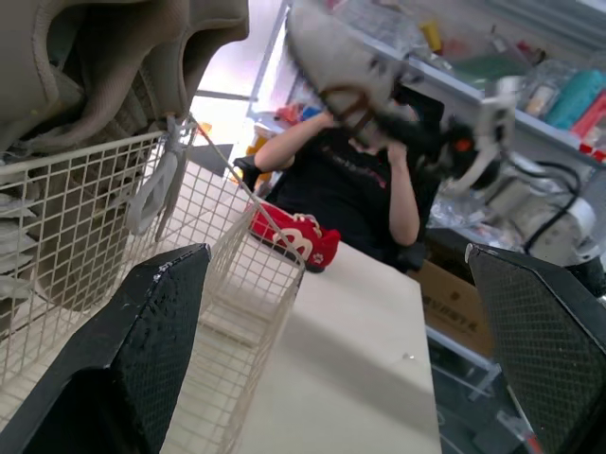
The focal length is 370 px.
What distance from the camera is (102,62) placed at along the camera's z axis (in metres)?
0.171

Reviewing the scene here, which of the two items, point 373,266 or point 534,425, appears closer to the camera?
point 534,425

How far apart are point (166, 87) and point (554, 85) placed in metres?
1.444

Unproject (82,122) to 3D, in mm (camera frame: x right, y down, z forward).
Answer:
(-99, -46, 163)

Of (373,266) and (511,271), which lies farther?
(373,266)

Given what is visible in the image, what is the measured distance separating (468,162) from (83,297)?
35.5 cm

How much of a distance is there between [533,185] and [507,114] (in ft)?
0.257

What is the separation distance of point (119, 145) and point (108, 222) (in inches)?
2.63

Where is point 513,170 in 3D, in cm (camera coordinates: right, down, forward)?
(20.6, -5.5, 36.5)

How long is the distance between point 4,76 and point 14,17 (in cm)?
2.0

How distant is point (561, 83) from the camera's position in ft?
4.096

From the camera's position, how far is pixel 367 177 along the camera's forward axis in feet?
3.741

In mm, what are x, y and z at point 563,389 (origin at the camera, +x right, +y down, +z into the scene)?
(45, 28, 64)

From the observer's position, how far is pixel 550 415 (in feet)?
0.218

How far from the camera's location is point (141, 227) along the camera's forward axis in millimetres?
229

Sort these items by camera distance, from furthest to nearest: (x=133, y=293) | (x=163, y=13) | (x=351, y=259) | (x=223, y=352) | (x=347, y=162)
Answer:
(x=347, y=162) > (x=351, y=259) > (x=223, y=352) > (x=163, y=13) > (x=133, y=293)

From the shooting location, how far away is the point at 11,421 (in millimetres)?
51

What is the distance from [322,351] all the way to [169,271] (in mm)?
370

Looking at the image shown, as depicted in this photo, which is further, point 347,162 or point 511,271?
point 347,162

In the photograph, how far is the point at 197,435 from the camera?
26.7cm

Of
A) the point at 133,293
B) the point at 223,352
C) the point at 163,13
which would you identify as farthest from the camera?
the point at 223,352

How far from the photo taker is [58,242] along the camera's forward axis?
20.3 centimetres

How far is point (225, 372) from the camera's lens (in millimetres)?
330
